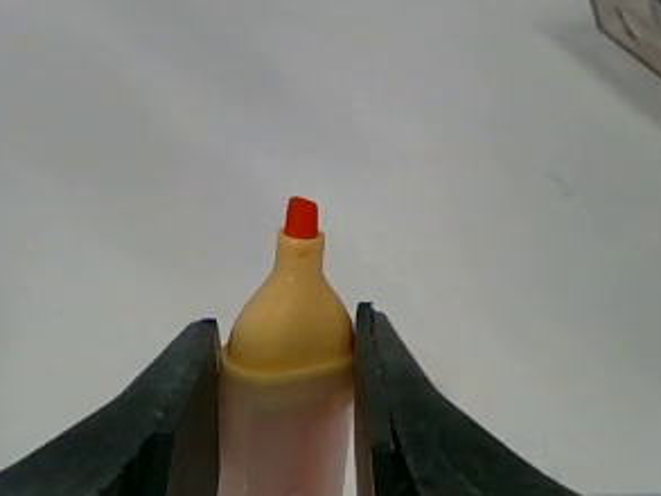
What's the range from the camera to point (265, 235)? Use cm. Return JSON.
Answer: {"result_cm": 46.8}
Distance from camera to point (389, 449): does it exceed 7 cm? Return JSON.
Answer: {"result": true}
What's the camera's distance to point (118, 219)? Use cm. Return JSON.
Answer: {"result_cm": 51.1}
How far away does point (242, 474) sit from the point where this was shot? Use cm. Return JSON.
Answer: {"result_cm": 14.4}
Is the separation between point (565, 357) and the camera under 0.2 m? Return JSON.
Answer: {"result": false}
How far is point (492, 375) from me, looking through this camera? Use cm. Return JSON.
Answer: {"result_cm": 39.5}
